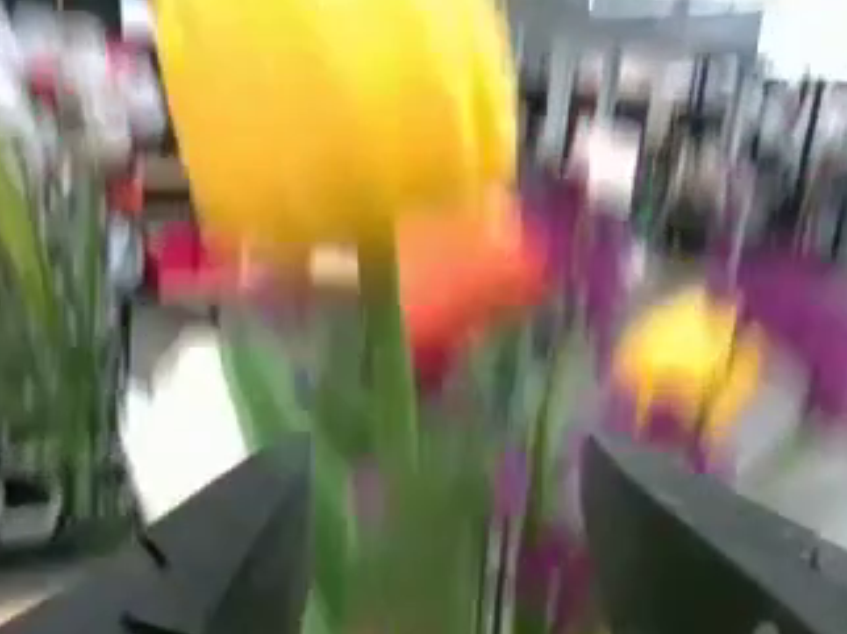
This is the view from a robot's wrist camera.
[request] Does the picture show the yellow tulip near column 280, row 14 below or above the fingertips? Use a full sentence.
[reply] The yellow tulip near column 280, row 14 appears above the fingertips in the picture.
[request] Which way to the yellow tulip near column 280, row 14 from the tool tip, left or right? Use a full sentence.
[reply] The lateral correction needed for the yellow tulip near column 280, row 14 is to the left.
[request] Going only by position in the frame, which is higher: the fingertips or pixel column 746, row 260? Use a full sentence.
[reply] Pixel column 746, row 260 is higher in the frame.
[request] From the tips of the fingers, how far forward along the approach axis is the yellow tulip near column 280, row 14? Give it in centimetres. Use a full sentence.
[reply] In the pointing direction, the distance still to close between the jaws and the yellow tulip near column 280, row 14 is 3.0 centimeters.
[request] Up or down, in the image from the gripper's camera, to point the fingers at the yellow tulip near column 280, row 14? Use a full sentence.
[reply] Going by the hand-eye camera, the hand must shift toward the yellow tulip near column 280, row 14 up.
